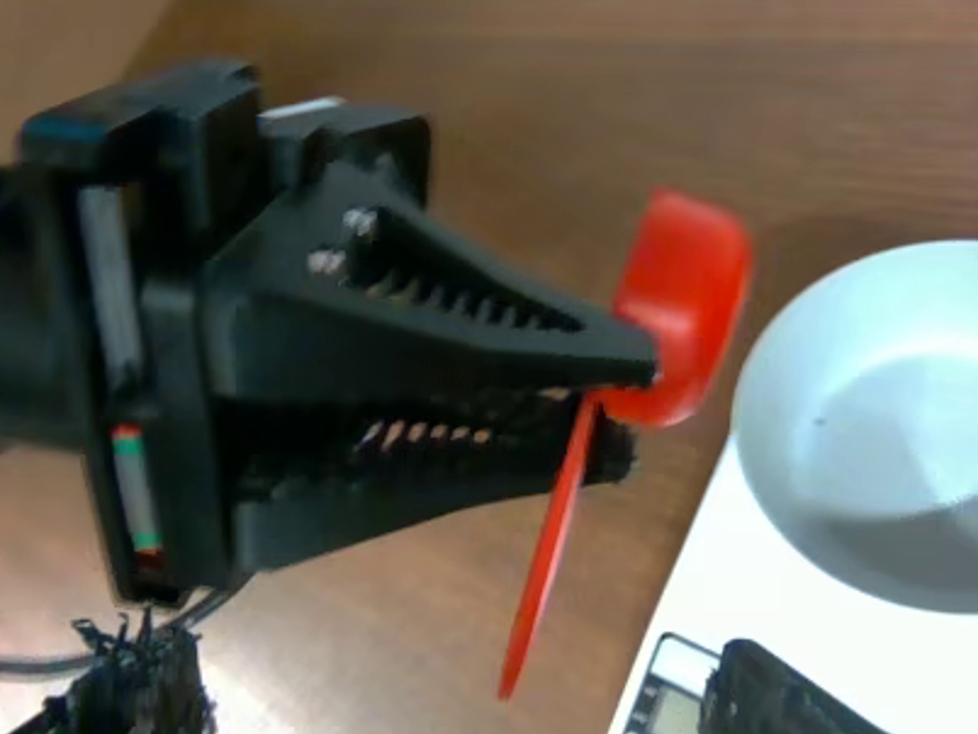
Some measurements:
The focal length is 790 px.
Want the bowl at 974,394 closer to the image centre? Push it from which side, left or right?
right
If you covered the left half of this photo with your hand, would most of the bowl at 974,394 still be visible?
yes
